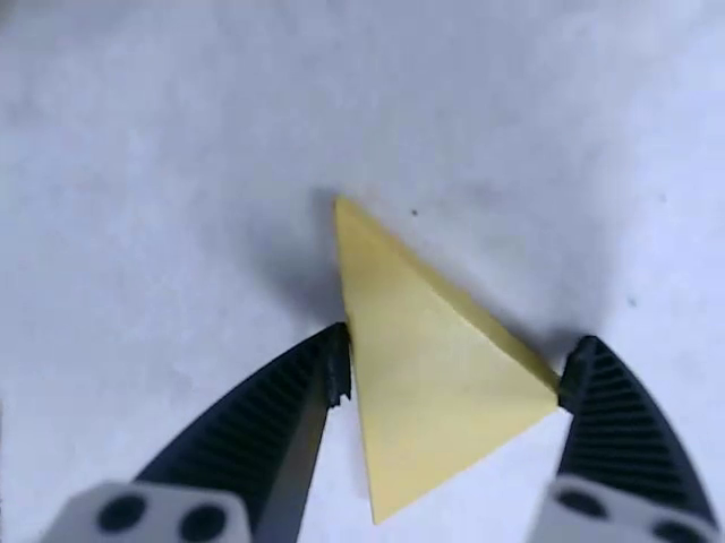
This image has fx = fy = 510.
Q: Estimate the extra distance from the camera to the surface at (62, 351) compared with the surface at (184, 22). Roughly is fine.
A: Around 4 centimeters.
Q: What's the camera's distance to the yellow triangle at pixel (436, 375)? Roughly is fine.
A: Around 12 centimeters.
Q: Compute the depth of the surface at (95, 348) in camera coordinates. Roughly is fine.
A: Around 14 centimeters.
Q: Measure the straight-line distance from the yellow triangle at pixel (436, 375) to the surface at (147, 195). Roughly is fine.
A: Around 8 centimeters.
